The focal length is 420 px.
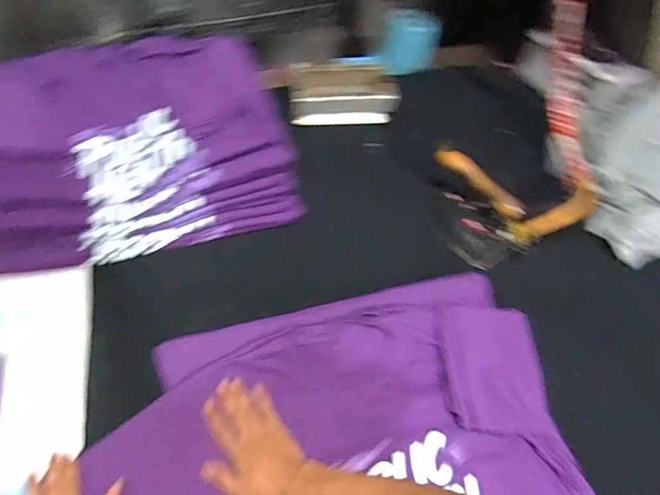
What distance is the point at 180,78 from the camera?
0.756m

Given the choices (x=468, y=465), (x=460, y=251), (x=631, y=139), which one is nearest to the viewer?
(x=468, y=465)

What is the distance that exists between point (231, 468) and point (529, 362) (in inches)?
18.67

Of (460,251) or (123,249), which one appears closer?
(123,249)

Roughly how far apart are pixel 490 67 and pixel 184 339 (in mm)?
1038

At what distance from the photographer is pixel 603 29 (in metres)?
0.931

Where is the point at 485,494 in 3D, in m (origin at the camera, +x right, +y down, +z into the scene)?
(0.212, 0.341, 0.601)

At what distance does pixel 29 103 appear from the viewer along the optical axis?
2.192ft

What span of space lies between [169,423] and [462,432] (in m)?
0.421

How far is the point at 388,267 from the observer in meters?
0.925

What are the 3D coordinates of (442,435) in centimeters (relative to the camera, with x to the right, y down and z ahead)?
(16.1, 27.3, 62.8)

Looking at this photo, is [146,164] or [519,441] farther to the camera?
[146,164]

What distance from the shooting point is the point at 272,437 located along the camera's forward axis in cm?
57.1

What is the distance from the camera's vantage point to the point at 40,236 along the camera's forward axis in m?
0.663

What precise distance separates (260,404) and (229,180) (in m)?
0.369

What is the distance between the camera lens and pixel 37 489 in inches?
20.43

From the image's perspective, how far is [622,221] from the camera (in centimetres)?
88.5

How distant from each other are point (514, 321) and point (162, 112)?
0.695 metres

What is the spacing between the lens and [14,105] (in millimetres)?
654

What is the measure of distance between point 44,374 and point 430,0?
1.332 m

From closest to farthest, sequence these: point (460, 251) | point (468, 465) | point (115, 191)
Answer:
point (468, 465) → point (115, 191) → point (460, 251)

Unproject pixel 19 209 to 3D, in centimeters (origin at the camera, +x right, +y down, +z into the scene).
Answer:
(-49.6, -6.1, 62.8)

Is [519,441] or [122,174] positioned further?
[122,174]
